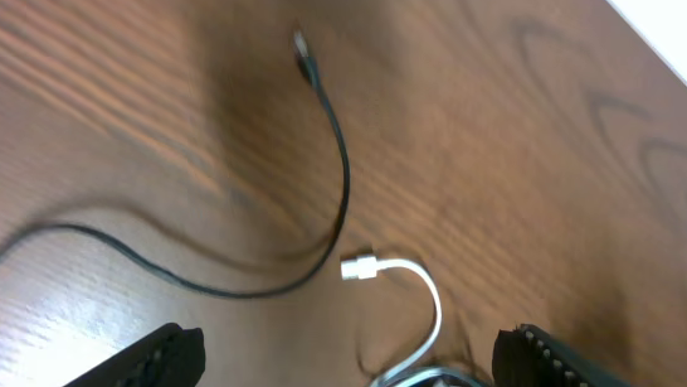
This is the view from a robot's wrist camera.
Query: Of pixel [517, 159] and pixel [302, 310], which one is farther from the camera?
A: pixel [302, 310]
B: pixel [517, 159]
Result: B
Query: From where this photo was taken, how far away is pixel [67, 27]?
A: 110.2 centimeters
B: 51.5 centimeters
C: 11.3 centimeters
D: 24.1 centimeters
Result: D
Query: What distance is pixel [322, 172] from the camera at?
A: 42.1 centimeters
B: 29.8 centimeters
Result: B
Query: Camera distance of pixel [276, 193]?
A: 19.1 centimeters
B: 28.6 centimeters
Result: B
